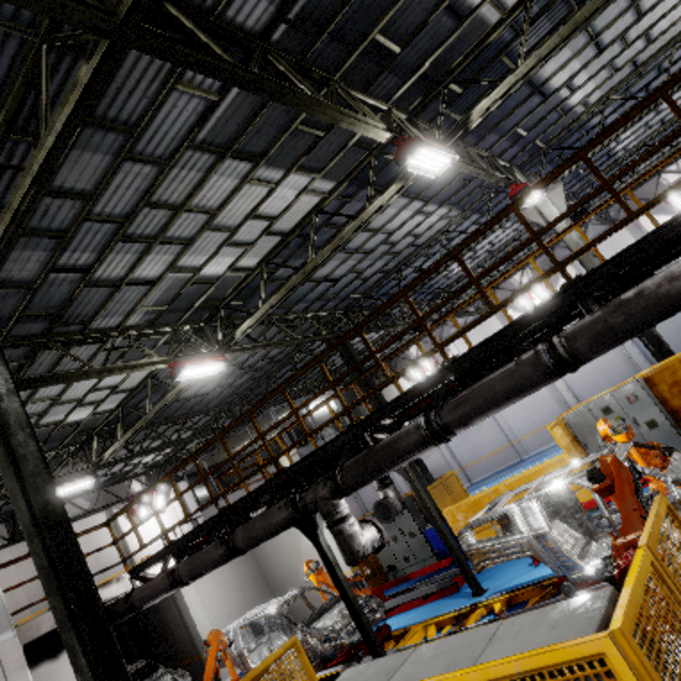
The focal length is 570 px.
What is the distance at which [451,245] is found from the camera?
2234 cm

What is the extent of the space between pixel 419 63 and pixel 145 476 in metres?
25.2

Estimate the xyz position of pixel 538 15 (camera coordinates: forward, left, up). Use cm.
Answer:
(1138, -368, 619)

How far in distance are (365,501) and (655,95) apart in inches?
1433

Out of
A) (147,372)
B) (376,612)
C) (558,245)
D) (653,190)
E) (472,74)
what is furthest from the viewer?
(558,245)

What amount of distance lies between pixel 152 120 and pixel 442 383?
229 inches

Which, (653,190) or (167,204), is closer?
(167,204)

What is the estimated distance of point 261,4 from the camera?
7416mm

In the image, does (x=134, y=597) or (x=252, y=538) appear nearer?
(x=252, y=538)

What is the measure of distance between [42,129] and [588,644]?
22.1ft

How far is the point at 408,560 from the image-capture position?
19.5 metres

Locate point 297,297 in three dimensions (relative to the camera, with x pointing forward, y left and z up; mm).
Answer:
(18211, 1480, 1365)

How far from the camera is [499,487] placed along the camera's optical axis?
16426mm

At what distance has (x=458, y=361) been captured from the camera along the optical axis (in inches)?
345

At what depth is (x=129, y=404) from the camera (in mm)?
18638

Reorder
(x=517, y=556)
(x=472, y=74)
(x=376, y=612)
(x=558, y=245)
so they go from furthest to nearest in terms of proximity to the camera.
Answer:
(x=558, y=245) > (x=376, y=612) > (x=472, y=74) > (x=517, y=556)

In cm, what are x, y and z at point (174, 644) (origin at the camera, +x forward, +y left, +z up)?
(1892, 572, -1030)

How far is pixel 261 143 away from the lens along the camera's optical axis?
10.1 meters

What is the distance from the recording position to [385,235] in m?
17.5

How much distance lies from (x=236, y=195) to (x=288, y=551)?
1399cm

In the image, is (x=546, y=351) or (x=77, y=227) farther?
(x=77, y=227)

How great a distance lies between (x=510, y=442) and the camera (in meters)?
34.9

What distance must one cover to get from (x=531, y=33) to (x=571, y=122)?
6232mm
